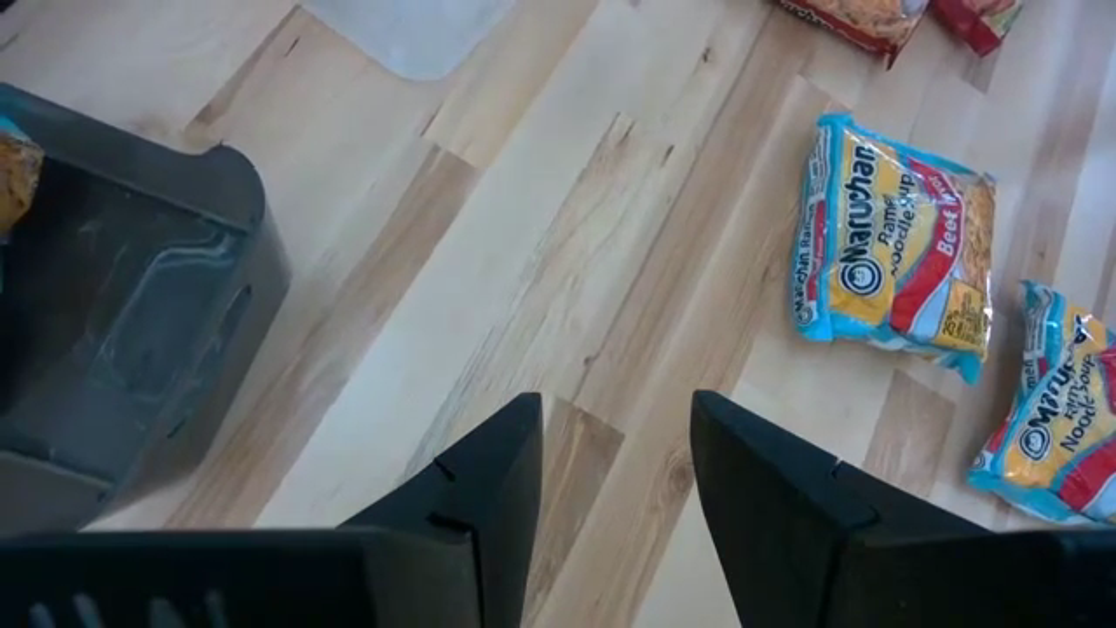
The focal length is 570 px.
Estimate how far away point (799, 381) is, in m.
0.32
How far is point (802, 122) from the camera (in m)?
0.36
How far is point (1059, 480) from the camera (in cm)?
31.6
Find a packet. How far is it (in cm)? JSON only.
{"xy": [893, 245], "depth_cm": 30.4}
